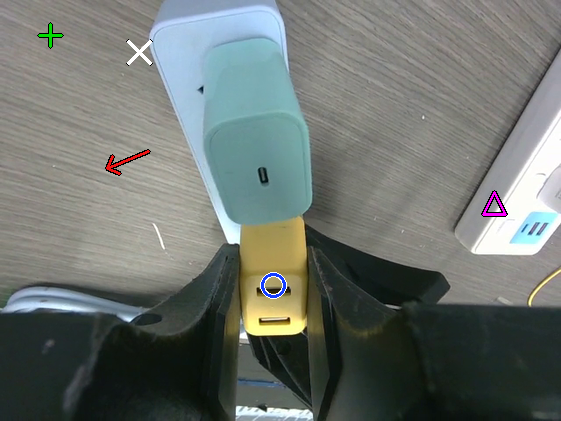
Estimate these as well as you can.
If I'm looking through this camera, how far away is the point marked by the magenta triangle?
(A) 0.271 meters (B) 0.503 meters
(A) 0.271 meters
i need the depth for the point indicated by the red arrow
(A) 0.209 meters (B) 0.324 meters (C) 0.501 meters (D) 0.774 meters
(A) 0.209 meters
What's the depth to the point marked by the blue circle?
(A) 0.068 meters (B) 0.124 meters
(B) 0.124 meters
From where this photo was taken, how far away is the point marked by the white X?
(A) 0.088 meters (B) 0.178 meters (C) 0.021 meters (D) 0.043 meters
(B) 0.178 meters
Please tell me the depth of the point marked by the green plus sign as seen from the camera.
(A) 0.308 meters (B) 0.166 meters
(B) 0.166 meters
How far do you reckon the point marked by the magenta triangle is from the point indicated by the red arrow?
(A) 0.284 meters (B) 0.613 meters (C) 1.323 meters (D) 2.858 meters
(A) 0.284 meters
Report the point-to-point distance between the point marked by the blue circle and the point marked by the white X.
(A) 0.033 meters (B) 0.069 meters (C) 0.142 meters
(C) 0.142 meters
